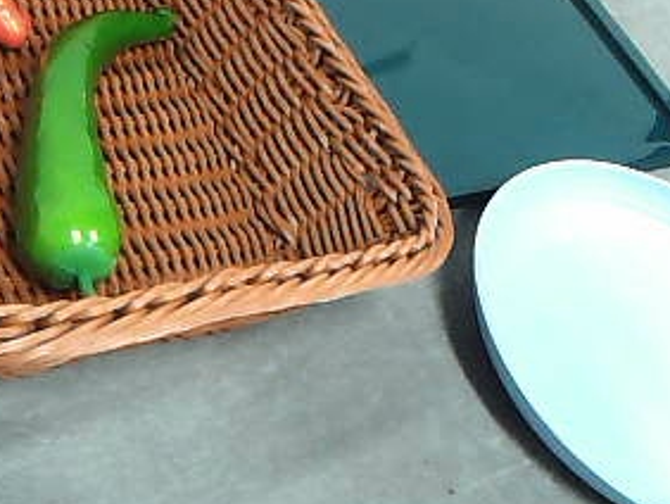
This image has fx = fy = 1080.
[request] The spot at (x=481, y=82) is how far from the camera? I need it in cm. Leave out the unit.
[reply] 55.7
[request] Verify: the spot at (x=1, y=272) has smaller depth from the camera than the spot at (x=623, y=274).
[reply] Yes
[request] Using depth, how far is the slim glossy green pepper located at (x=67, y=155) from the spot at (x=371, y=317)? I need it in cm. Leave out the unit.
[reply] 13.3
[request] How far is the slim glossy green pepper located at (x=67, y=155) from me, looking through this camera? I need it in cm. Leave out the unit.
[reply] 36.0
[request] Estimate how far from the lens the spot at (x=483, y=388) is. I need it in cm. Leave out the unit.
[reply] 42.6
